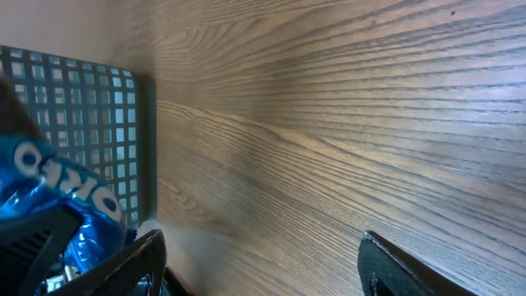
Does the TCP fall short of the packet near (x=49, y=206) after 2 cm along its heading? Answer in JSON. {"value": true}
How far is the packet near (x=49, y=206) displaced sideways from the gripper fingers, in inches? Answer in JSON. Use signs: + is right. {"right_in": -5.0}
